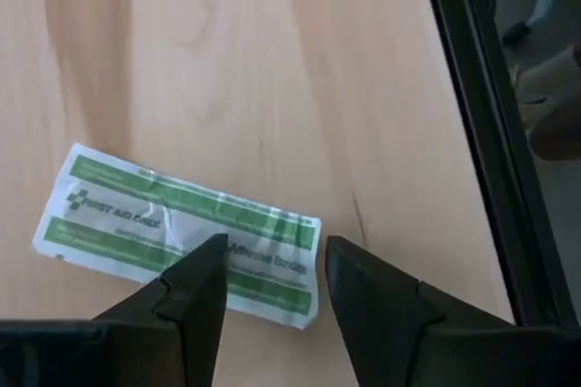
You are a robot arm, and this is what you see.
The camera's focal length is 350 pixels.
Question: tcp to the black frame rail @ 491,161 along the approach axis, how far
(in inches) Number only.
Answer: 0.9

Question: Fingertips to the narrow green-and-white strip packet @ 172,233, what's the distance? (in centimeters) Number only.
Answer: 3.4

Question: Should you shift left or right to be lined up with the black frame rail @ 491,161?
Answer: right

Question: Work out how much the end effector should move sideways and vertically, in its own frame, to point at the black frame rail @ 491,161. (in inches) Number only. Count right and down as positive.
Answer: [3.0, -1.0]

